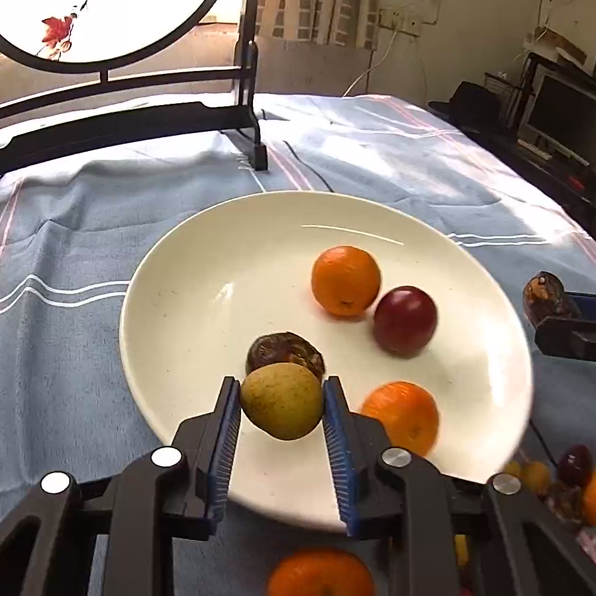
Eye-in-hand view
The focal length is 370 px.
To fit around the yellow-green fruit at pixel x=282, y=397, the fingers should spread 2.6 centimeters.
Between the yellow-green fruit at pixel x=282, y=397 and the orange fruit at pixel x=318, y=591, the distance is 8.2 centimeters.
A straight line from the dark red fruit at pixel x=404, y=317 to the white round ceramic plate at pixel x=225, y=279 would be 12.3 centimeters long.
